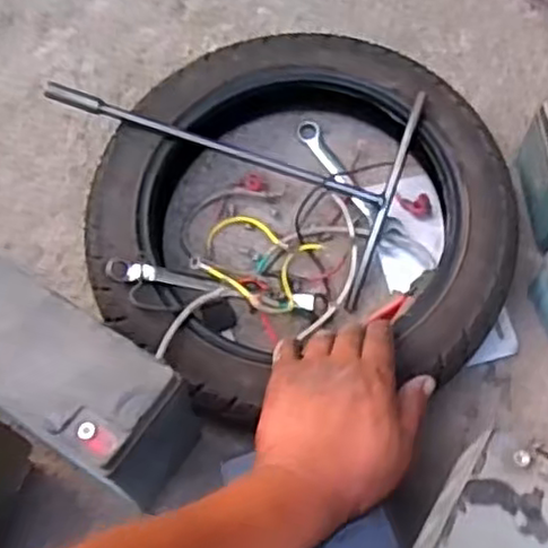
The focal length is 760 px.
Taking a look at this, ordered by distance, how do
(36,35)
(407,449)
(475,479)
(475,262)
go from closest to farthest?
1. (475,479)
2. (407,449)
3. (475,262)
4. (36,35)

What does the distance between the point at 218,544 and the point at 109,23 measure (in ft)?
1.966

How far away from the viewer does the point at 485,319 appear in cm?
59.1

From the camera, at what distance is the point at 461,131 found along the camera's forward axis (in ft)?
2.096

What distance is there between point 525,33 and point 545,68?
0.046 meters

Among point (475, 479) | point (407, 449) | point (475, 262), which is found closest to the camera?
point (475, 479)

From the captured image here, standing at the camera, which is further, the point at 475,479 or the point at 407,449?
the point at 407,449

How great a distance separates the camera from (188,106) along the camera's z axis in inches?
26.82

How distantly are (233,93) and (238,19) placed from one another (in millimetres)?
137

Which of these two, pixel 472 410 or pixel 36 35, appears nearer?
pixel 472 410

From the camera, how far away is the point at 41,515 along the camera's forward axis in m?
0.581

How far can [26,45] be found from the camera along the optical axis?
0.796m

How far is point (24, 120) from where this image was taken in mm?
753

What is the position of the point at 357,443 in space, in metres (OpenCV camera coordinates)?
(0.053, 0.107, 0.474)

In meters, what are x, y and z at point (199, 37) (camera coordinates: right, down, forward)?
(-0.074, -0.240, 0.779)

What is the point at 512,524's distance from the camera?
1.332 ft

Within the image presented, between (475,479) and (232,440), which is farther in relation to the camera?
(232,440)

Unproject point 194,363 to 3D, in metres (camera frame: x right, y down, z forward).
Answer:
(-0.059, 0.068, 0.589)

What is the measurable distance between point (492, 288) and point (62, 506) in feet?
1.219

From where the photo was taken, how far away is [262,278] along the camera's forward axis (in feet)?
2.184

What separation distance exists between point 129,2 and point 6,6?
12.7cm

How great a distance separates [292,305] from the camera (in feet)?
2.094

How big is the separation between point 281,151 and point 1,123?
10.68 inches
